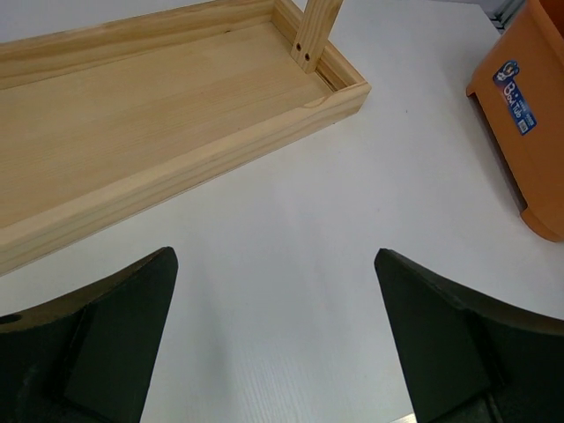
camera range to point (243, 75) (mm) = 502
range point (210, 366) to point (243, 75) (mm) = 391
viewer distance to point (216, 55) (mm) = 508
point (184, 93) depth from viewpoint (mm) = 462
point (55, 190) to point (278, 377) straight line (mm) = 305
